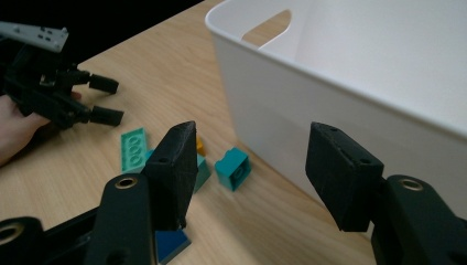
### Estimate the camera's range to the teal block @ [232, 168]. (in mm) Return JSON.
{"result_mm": 233}

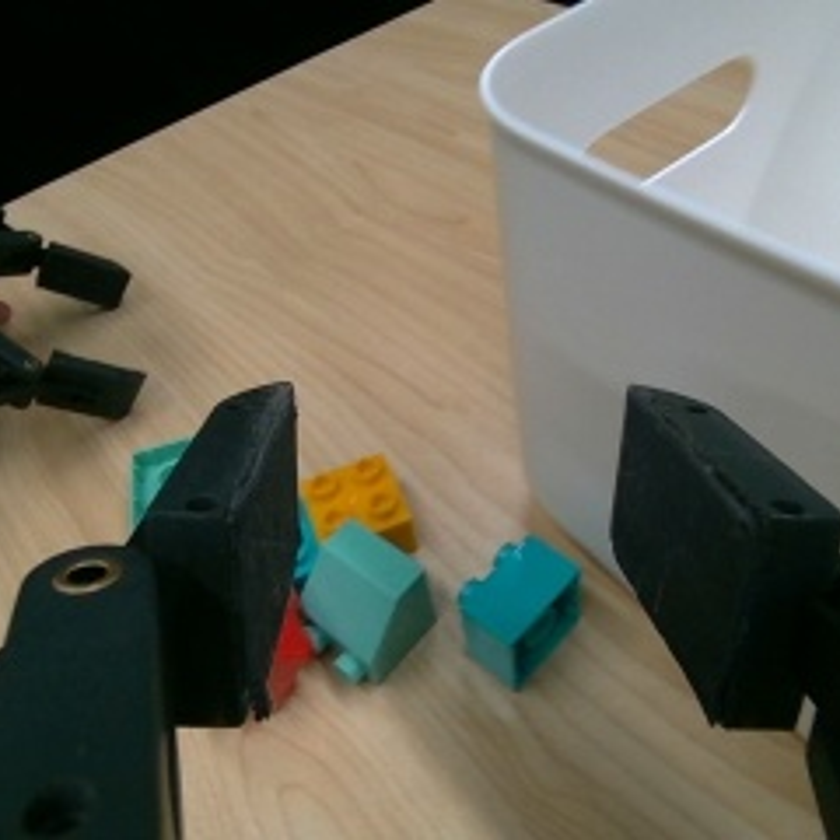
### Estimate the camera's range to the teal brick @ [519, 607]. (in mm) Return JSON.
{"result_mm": 209}

